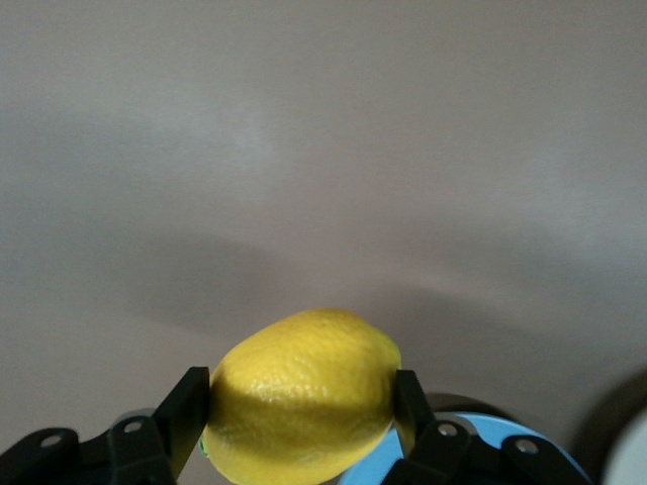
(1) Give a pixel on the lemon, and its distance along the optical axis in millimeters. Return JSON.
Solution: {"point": [303, 399], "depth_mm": 126}
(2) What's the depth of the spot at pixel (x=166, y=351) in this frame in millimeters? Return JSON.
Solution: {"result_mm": 320}
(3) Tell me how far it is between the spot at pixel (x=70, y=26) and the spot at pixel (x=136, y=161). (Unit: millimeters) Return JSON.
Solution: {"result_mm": 107}
